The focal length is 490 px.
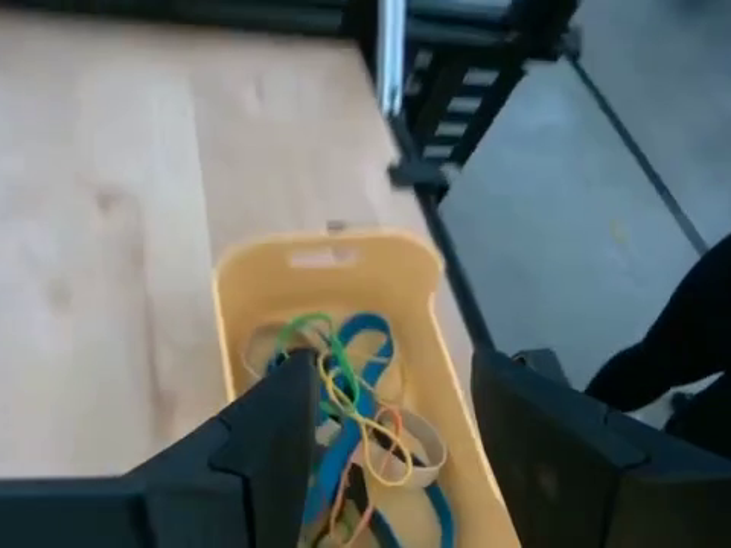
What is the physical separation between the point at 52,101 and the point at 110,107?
1.75 inches

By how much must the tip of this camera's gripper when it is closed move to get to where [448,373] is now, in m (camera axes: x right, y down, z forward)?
(0.045, 0.041, 0.193)

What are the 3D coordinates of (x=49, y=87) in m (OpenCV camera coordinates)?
(-0.267, -0.158, 0.403)

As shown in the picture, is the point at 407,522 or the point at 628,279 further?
the point at 628,279

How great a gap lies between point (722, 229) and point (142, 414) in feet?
7.744

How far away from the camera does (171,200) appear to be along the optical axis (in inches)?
14.87

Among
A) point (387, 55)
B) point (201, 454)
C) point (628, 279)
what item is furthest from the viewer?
point (628, 279)

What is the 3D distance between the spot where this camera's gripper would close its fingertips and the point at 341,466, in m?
0.192

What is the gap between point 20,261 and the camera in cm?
31.7

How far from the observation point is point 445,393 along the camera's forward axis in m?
0.305

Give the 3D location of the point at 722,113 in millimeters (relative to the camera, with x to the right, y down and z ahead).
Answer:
(1820, -820, 2579)

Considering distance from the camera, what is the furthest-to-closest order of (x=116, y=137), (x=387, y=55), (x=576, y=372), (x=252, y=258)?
(x=576, y=372) → (x=387, y=55) → (x=116, y=137) → (x=252, y=258)

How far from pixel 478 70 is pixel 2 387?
596 millimetres

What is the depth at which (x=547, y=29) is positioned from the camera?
2.020 feet

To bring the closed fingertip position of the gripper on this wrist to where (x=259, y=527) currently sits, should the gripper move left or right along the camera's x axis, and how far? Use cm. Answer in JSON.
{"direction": "left", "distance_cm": 1.9}

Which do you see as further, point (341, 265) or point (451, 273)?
point (451, 273)

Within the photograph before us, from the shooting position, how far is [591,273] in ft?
5.500

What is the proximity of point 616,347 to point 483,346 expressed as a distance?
52.61 inches

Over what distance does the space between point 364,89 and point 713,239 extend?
78.47 inches

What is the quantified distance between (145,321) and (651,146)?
2432 mm

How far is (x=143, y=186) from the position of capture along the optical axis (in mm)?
377

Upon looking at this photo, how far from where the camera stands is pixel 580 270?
1.671m

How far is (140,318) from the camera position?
1.051ft

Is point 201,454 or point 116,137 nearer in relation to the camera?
point 201,454

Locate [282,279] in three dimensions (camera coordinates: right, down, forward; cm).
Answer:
(-5.4, 0.3, 31.7)

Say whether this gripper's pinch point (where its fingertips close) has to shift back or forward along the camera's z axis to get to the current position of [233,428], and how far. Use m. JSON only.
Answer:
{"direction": "back", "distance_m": 0.041}

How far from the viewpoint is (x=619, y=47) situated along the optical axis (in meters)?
2.666
